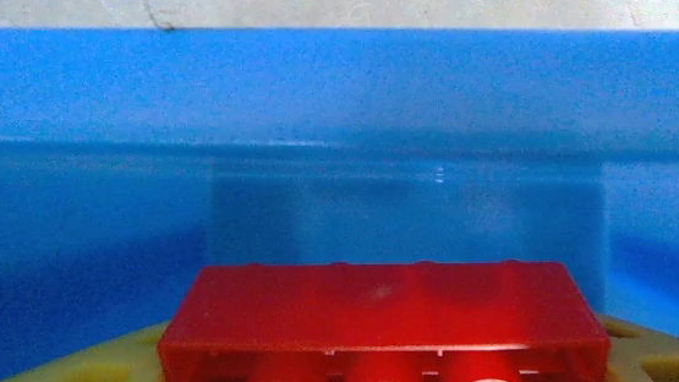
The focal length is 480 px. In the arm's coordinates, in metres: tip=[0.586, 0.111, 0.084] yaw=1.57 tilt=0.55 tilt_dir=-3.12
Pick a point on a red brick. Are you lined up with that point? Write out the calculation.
Red brick: at (383, 311)
Going straight down, the gripper lands at: (384, 341)
Error right in the picture: about 0.000 m
Error up in the picture: about 0.009 m
Picture right, in the arm's axes = (cos(yaw), sin(yaw)) = (cos(1.57), sin(1.57)) = (0.001, 1.000)
Picture up, in the arm's axes = (-sin(yaw), cos(yaw)) = (-1.000, 0.001)
Move = error right * picture right + error up * picture up = 0.000 * (0.001, 1.000) + 0.009 * (-1.000, 0.001) = (-0.009, 0.000) m
New position = tip + move = (0.586, 0.111) + (-0.009, 0.000) = (0.577, 0.111) m
Length of the move = sqrt((-0.009)^2 + 0.000^2) = 0.009 m
Lined up (within 0.02 m)? 0.009 < 0.02, so yes
